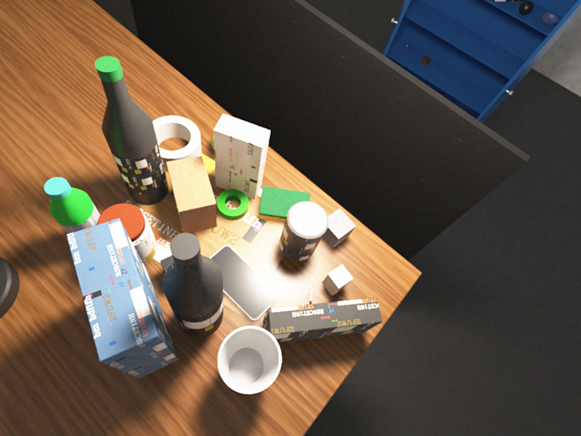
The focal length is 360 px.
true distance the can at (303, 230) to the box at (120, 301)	305 mm
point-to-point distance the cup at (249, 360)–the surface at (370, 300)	226 mm
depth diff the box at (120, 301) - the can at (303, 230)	-198 mm
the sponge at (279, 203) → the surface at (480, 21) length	1876 mm
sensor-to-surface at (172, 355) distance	540 mm
